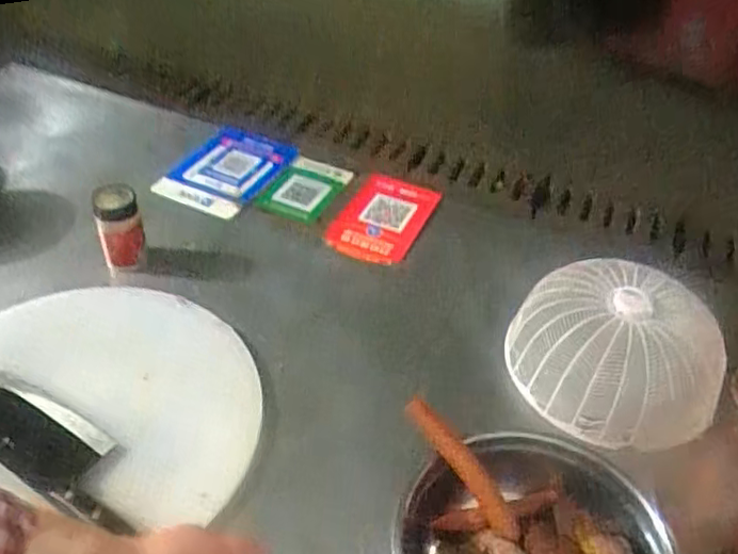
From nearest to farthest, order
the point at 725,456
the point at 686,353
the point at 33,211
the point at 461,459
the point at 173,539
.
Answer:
the point at 173,539 → the point at 461,459 → the point at 686,353 → the point at 725,456 → the point at 33,211

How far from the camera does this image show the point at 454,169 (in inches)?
98.18

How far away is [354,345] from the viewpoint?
851mm

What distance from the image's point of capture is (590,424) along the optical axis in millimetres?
735

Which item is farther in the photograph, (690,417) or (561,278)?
(561,278)

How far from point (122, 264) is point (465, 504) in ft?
1.82

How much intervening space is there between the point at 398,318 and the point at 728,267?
5.643 ft

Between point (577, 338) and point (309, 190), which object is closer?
point (577, 338)

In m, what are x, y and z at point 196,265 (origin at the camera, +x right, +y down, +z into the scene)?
(-0.247, -0.016, 0.971)

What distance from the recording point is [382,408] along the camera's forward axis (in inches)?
31.07

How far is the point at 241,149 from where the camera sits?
116.5cm

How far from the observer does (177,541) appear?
49.2 cm

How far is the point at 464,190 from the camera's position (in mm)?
2745

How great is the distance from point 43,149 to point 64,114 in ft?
0.27

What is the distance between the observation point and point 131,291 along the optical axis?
0.86 m

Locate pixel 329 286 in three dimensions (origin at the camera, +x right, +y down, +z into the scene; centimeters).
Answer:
(-5.5, 1.3, 93.4)

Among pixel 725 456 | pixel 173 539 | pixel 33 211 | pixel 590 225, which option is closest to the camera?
pixel 173 539

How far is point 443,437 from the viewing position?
2.117ft

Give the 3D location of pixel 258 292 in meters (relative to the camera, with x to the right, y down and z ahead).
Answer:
(-0.153, 0.021, 0.940)

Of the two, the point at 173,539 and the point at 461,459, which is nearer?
the point at 173,539

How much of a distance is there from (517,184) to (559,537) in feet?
6.13

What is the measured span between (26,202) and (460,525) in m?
0.81

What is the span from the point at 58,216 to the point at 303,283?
408 millimetres
